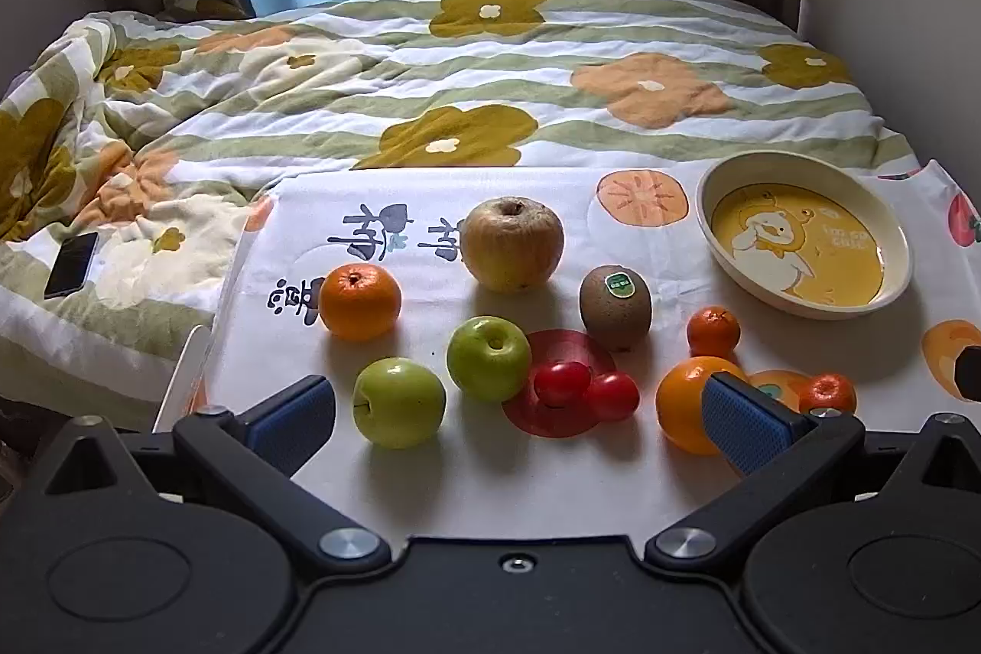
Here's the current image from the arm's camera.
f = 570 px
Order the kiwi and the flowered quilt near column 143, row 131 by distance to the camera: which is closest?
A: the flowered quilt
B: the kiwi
B
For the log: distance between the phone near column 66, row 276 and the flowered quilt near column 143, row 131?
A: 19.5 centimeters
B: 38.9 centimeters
B
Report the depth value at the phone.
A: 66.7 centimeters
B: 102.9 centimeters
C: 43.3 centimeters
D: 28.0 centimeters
A
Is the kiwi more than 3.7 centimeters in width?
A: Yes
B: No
A
